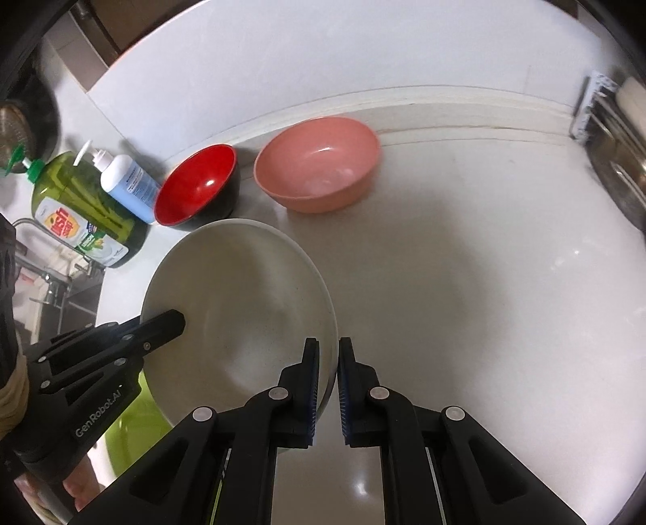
Give the range difference of the point at <444, 207> relative to the point at <183, 351>. [centimetres] Leave out the unit. 8.6
Give the range difference of the point at <223, 176> relative to the point at <176, 417>. [centimetres] Leave out the unit. 15.9
Give the range difference of the point at <124, 208> relative to the point at <487, 384>. [centimetres] Leave out the unit. 11.0
how far away is the point at <214, 253> from the camera in this shot
[centimetres] Leave out the unit. 13.8
